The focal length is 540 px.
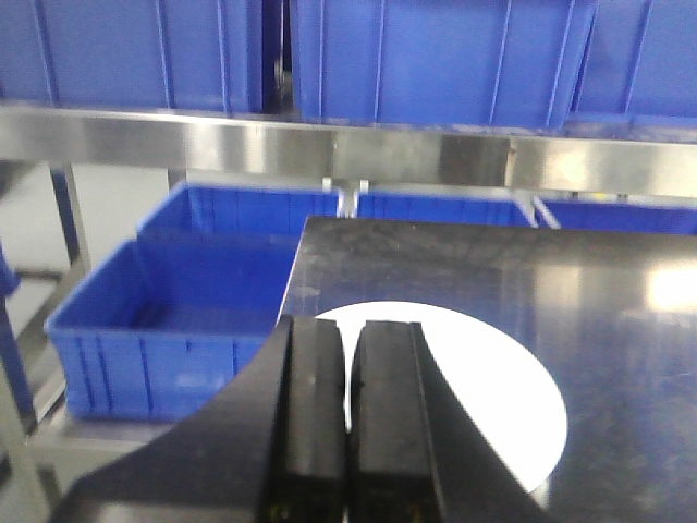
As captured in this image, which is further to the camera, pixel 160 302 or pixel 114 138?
pixel 160 302

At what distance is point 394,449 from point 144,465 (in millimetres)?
34

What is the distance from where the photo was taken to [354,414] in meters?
0.088

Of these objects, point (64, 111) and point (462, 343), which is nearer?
point (462, 343)

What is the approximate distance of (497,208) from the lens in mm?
1250

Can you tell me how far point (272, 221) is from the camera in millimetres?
1311

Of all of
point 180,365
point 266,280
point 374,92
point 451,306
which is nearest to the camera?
point 451,306

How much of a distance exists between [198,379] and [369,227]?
42.6 centimetres

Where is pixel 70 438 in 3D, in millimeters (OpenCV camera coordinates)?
(-406, 311, 834)

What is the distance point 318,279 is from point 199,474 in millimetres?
428

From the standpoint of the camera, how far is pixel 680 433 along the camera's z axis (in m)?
0.330

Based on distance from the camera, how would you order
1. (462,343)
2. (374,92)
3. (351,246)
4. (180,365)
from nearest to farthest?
(462,343) → (351,246) → (374,92) → (180,365)

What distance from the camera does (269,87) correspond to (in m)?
0.679

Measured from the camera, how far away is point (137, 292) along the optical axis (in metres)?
1.149

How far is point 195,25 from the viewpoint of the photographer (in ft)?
1.937

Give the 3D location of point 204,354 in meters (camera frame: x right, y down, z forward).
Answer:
(-0.200, 0.181, 0.823)

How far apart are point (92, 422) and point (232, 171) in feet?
1.759

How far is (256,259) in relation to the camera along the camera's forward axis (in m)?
1.138

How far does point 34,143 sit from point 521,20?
549 mm

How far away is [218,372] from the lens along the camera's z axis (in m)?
0.838

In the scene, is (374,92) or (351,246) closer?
(351,246)

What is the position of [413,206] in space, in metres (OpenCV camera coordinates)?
(0.182, -0.069, 1.260)

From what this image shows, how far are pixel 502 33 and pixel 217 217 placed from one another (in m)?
0.874
